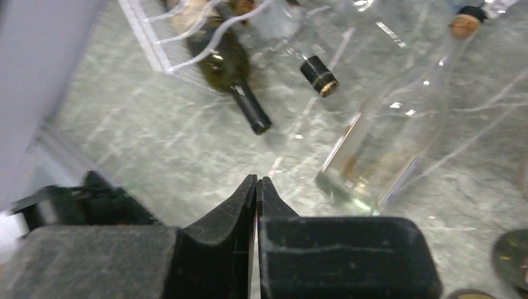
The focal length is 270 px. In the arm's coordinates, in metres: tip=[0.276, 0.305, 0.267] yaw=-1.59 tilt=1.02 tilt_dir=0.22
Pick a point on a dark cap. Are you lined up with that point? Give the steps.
Dark cap: at (315, 71)
Going straight down, the gripper lands at: (330, 178)
Gap right in the picture ≈ -0.005 m
Gap up in the picture ≈ 0.133 m
Picture right, in the arm's axes = (cos(yaw), sin(yaw)) = (cos(-1.59), sin(-1.59)) = (-0.019, -1.000)
Picture up, in the arm's axes = (-sin(yaw), cos(yaw)) = (1.000, -0.019)
Move = gap right × picture right + gap up × picture up = -0.005 × (-0.019, -1.000) + 0.133 × (1.000, -0.019) = (0.133, 0.002) m
Goal = tip + move = (0.276, 0.305) + (0.133, 0.002) = (0.409, 0.307) m
Length of the move = √(0.133² + 0.002²) = 0.133 m
Lined up (within 0.02 m)? 0.133 ≥ 0.02, so no
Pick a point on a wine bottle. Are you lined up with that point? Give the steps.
Wine bottle: at (387, 138)
Going straight down, the gripper lands at: (330, 178)
Gap right in the picture ≈ 0.077 m
Gap up in the picture ≈ 0.052 m
Picture right, in the arm's axes = (cos(yaw), sin(yaw)) = (cos(-1.59), sin(-1.59)) = (-0.019, -1.000)
Picture up, in the arm's axes = (-sin(yaw), cos(yaw)) = (1.000, -0.019)
Move = gap right × picture right + gap up × picture up = 0.077 × (-0.019, -1.000) + 0.052 × (1.000, -0.019) = (0.051, -0.078) m
Goal = tip + move = (0.276, 0.305) + (0.051, -0.078) = (0.327, 0.227) m
Length of the move = √(0.051² + (-0.078)²) = 0.093 m
Lined up (within 0.02 m)? 0.093 ≥ 0.02, so no
